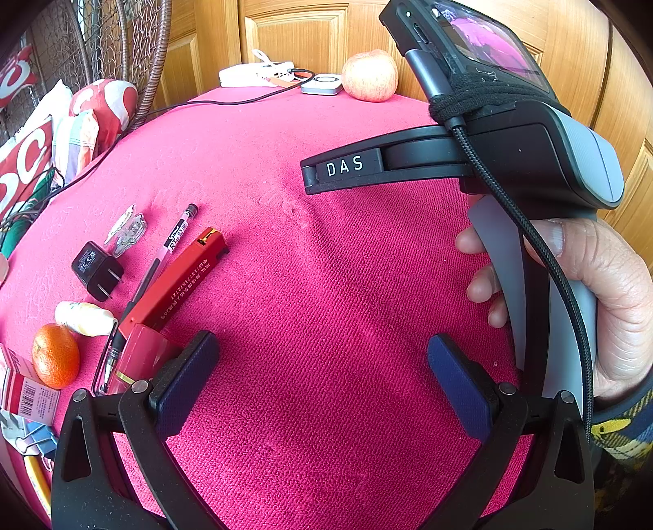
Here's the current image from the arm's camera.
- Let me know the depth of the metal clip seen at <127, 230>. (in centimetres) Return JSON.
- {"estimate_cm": 14.5}
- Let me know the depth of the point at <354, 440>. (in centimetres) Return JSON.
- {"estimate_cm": 8.7}
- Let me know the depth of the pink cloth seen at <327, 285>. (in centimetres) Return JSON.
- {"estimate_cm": 13.1}
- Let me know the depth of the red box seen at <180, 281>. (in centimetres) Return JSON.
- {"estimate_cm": 11.6}
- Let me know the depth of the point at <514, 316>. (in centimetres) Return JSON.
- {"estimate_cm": 8.8}
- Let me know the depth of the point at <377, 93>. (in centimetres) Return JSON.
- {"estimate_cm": 28.2}
